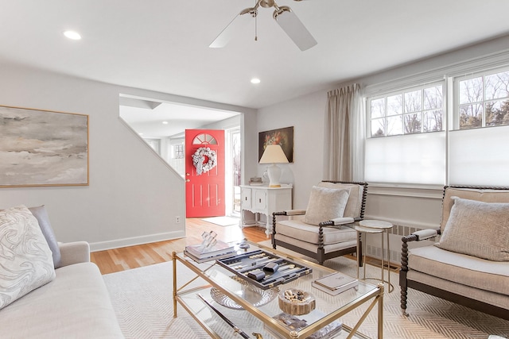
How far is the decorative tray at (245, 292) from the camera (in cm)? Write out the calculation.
Edge pixels: (212, 288), (269, 302)
True size ≈ 34.0 cm
Size in the image = √((269 - 212)² + (302 - 288)²) = 59 px
Focal length ≈ 260 px
Depth = focal length × true size / size in the image = 260 × 34.0 / 59 = 149.8 cm
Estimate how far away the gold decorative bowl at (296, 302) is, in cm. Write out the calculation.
Edge pixels: (278, 302), (315, 302)
True size ≈ 18.1 cm
Size in the image = 315 - 278 = 37 px
Depth = focal length × true size / size in the image = 260 × 18.1 / 37 = 127.2 cm
